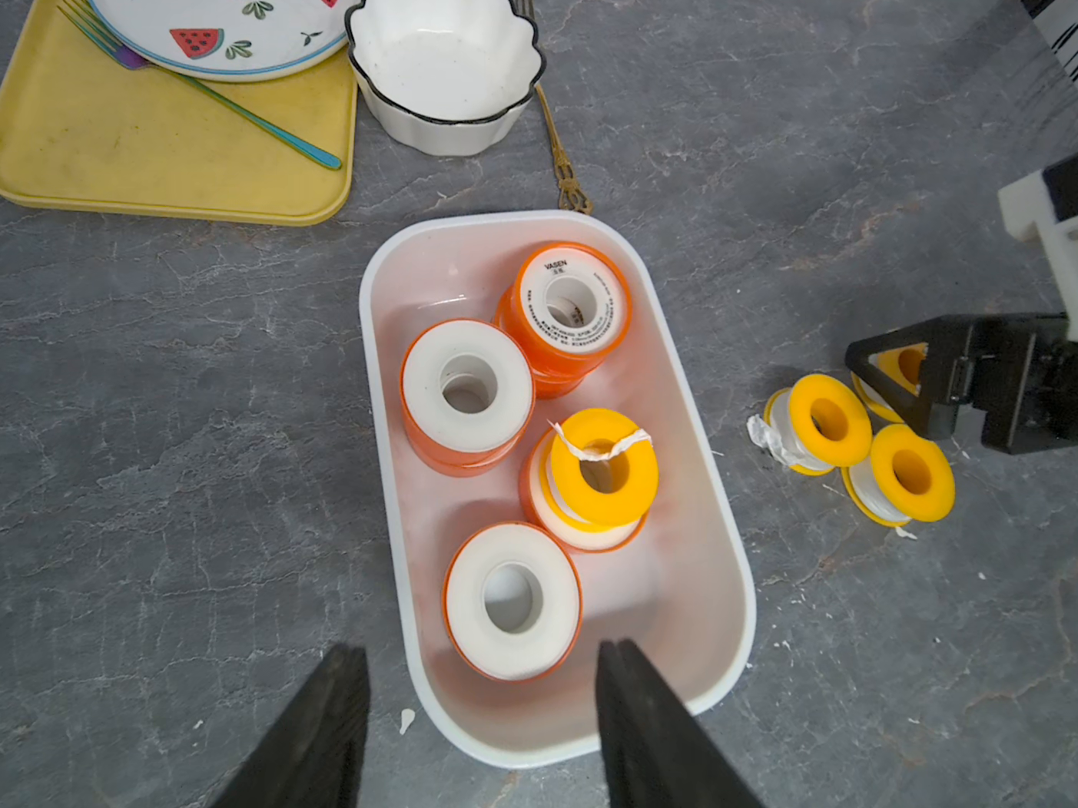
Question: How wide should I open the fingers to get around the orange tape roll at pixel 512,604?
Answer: 7.1 centimetres.

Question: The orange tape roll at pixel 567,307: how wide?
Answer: 7.6 centimetres.

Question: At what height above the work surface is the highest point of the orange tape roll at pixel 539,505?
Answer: 3.5 centimetres.

